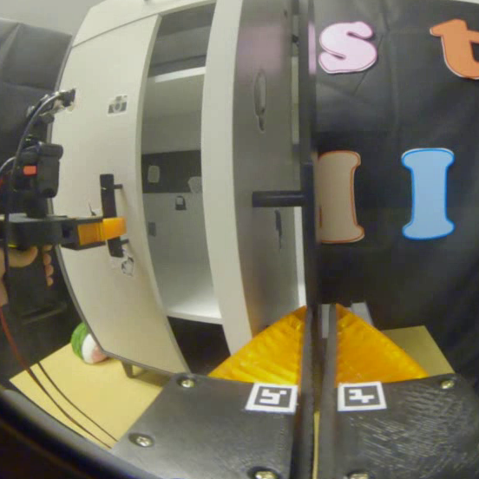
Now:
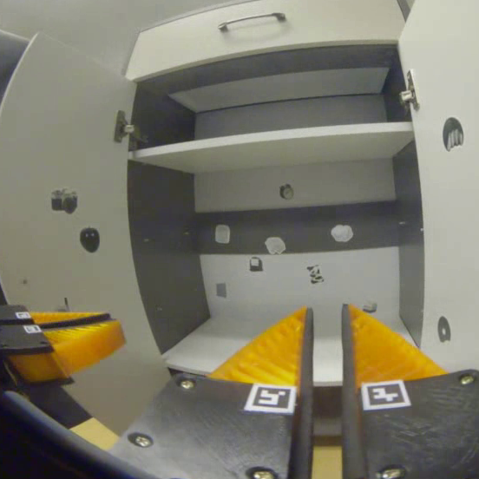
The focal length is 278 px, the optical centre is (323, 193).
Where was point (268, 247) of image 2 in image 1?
[190, 186]
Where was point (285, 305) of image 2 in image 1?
[206, 247]
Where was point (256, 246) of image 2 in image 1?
[180, 184]
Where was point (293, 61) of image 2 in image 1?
[199, 16]
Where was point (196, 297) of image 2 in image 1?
hidden
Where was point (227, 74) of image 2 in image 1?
hidden
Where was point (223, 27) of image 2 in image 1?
out of view
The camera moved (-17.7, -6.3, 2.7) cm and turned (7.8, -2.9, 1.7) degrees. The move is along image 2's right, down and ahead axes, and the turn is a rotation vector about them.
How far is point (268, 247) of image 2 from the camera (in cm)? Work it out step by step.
Same point in image 1: (190, 186)
Lens distortion: too large to triangulate
Estimated depth ≈ 63.5 cm
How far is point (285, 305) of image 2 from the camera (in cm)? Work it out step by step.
Same point in image 1: (206, 247)
Lens distortion: too large to triangulate
Estimated depth ≈ 62.7 cm
